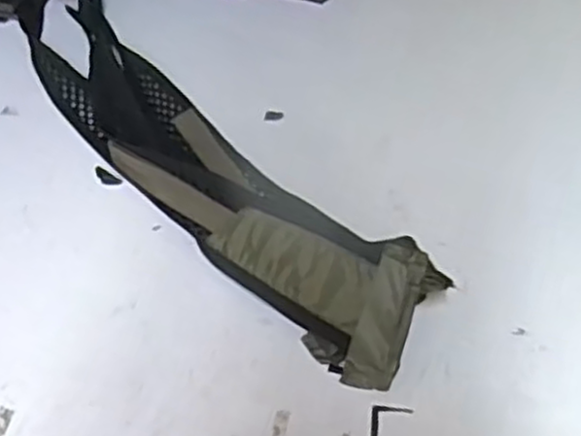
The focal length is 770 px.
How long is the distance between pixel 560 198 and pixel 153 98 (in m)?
0.35

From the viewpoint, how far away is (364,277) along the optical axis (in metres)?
0.53

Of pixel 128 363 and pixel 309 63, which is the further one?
pixel 309 63

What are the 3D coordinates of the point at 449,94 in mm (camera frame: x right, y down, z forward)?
(146, -113, 701)

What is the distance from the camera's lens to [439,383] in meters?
0.53

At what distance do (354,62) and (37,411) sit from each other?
418 mm

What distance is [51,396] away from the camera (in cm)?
51.9

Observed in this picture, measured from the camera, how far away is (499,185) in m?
0.63

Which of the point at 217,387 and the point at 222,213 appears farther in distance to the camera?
the point at 222,213

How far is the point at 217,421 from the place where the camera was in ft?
1.65

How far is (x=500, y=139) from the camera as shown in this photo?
667 mm

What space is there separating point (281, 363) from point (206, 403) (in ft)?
0.19

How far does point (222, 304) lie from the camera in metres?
0.55

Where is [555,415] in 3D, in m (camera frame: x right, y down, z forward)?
(0.178, 0.133, 0.509)

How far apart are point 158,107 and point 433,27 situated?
290 millimetres

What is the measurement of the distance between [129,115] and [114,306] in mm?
180

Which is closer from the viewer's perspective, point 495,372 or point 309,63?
point 495,372

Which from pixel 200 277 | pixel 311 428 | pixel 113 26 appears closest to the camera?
pixel 311 428

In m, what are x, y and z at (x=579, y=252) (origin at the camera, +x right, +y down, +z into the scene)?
(0.223, 0.027, 0.585)

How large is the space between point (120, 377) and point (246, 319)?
0.09 m

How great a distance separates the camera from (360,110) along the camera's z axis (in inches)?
27.04

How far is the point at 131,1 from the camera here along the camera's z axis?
0.75 metres

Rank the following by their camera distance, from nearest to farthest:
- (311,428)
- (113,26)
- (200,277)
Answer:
(311,428), (200,277), (113,26)
